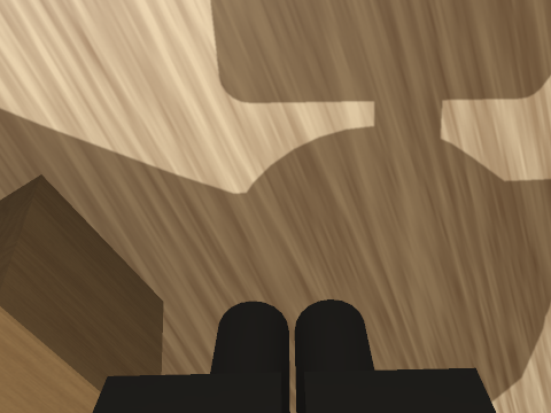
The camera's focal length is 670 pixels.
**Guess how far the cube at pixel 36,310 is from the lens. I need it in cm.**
14.2

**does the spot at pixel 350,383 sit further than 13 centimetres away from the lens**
No.

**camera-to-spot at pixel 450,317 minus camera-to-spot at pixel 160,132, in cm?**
4.7

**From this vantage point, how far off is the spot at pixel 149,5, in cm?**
15.7

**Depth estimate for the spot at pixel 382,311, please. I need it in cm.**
21.5

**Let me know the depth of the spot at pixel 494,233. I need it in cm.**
20.4

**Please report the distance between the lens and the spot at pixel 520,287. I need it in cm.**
21.7

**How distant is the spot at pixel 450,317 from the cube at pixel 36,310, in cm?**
13.4

